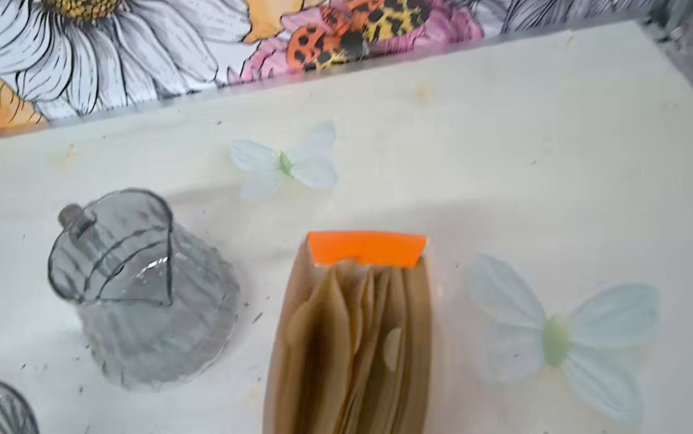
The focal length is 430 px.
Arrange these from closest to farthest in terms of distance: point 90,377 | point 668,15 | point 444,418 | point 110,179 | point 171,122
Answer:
point 444,418, point 90,377, point 110,179, point 171,122, point 668,15

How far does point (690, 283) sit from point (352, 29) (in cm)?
35.4

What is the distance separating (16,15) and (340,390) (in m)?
0.498

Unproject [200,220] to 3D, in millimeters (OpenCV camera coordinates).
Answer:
(-130, 4, 362)

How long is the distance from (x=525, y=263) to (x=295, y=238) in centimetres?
16.4

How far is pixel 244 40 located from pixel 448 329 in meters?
0.358

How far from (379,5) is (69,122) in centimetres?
38.9

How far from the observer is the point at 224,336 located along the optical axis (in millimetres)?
281

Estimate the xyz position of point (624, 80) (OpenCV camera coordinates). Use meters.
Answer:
(0.231, -0.107, 0.413)

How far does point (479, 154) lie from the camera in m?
0.378

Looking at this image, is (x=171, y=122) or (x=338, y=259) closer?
(x=338, y=259)

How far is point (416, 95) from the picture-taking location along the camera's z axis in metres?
0.431

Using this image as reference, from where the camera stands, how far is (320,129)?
41.6cm

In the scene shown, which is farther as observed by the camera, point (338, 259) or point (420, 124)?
point (420, 124)

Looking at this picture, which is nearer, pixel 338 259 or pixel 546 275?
pixel 338 259

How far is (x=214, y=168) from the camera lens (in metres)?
0.399

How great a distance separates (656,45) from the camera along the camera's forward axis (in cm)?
43.7

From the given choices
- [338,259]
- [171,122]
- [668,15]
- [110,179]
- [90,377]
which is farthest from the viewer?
[668,15]

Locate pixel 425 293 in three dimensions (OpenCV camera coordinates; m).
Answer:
(0.032, 0.032, 0.193)

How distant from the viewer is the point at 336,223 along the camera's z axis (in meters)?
0.349

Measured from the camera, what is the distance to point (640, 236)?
0.321 metres

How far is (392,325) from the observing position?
7.62 inches

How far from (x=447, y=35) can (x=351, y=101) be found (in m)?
0.145
